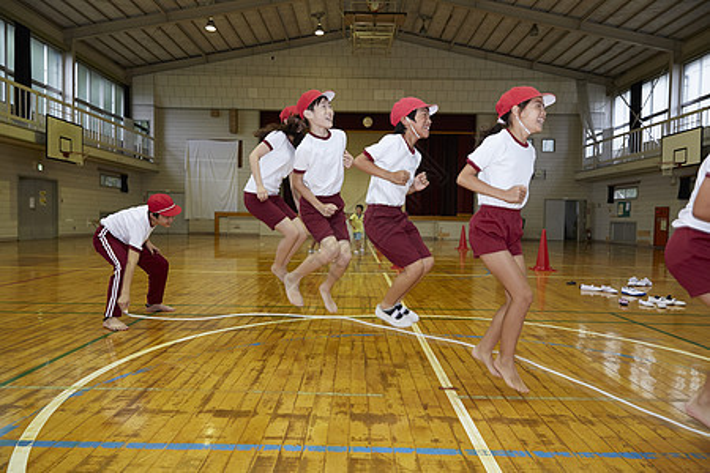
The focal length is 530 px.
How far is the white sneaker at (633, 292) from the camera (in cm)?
636.9
